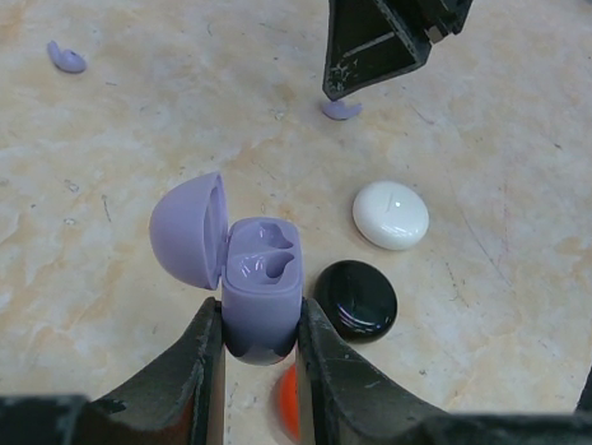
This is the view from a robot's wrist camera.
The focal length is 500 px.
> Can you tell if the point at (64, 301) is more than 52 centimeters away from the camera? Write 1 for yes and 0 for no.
0
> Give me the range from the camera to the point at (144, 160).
about 31.1 centimeters
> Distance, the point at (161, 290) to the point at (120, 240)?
about 3.8 centimeters
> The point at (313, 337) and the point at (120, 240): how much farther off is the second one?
about 16.4 centimeters
